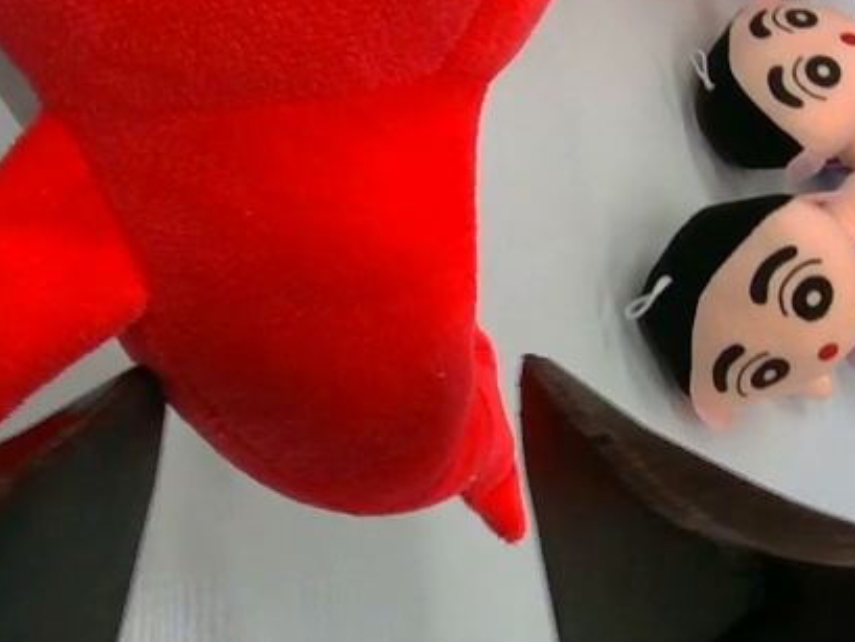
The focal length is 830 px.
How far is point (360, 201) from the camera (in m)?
0.12
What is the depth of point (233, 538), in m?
0.36
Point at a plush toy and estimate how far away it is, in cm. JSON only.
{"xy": [766, 289], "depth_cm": 40.6}
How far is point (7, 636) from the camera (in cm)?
8.5
